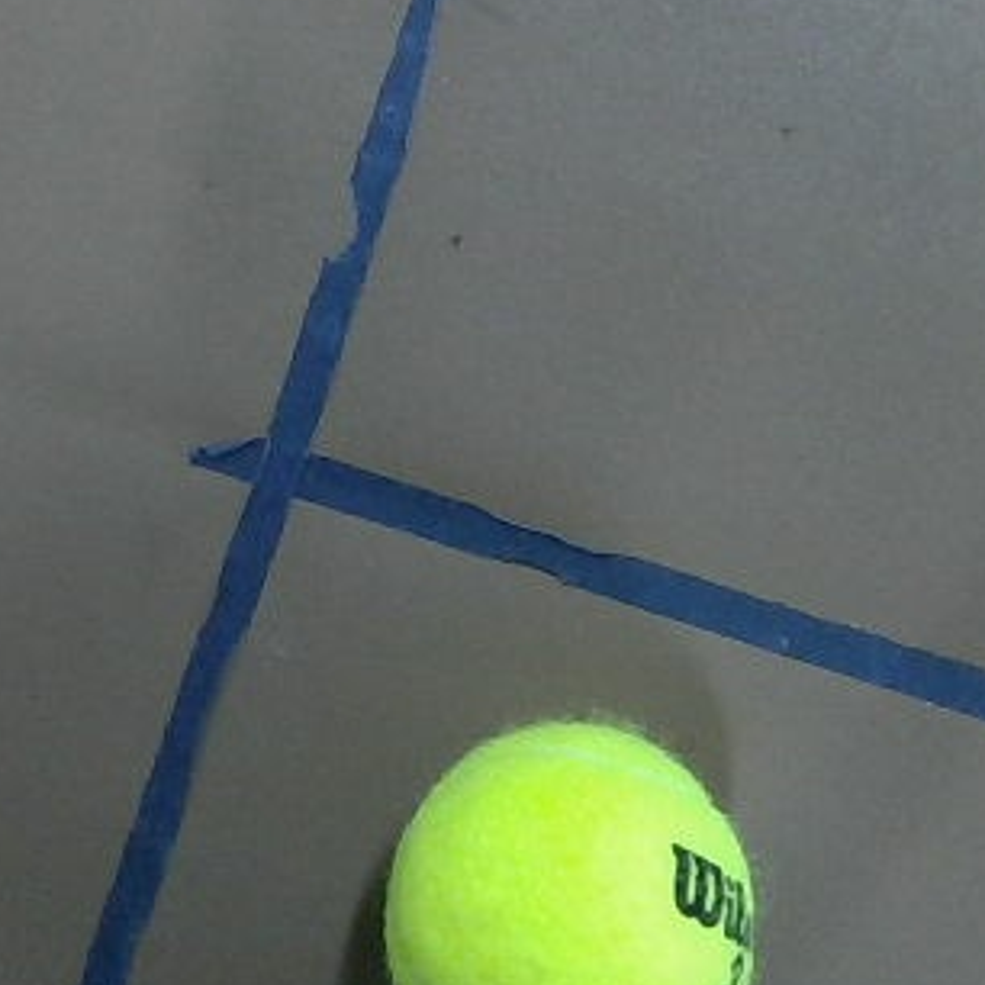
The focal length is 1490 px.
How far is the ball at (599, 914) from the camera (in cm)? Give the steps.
Real size: about 6.5 cm
Endpoints: (384, 914), (751, 914)
Size in pixels = 751 - 384 = 367 px
Distance from the camera = focal length * real size / size in pixels = 1490 * 6.5 / 367 = 26.4 cm
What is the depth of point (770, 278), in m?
0.32
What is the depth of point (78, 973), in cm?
31.3
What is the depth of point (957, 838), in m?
0.31
